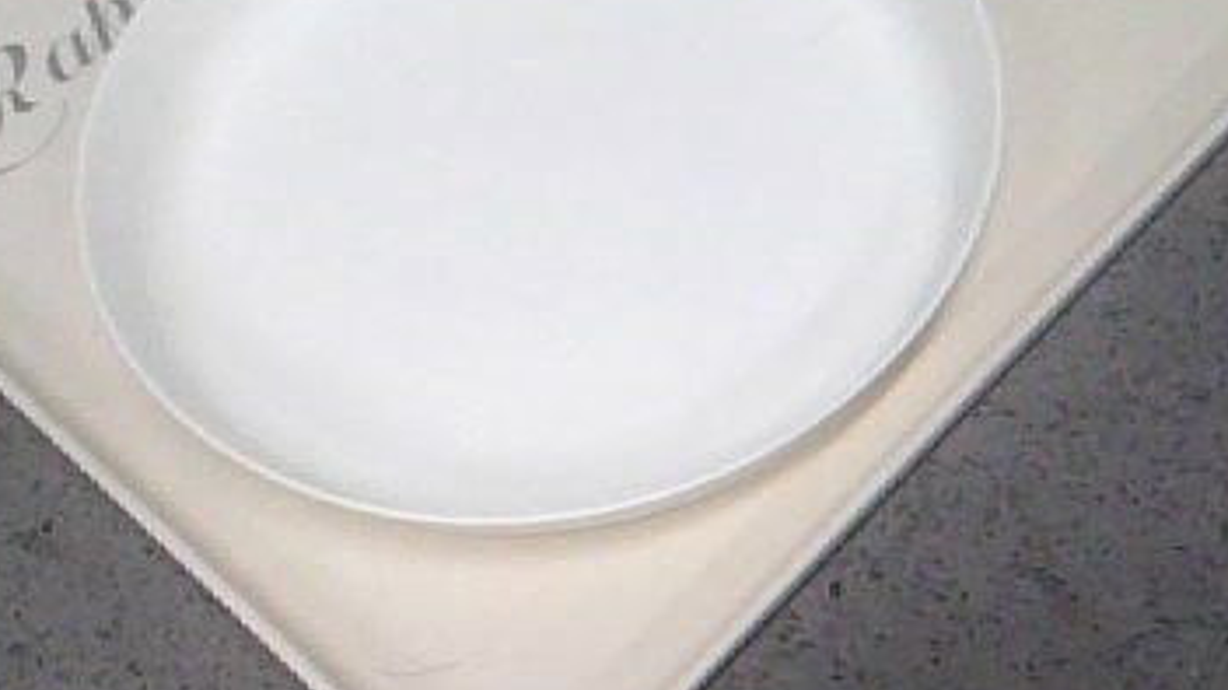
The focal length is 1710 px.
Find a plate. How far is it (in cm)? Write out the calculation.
Position in the image: (544, 159)
Endpoints: (82, 157), (995, 157)
Span in the image = 995 − 82 = 913 px
Actual span ≈ 18.4 cm
Distance from the camera = focal length × actual span / span in the image = 1710 × 18.4 / 913 = 34.5 cm
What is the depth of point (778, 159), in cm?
35.2
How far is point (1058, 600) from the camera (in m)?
0.303
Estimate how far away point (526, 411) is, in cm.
32.8
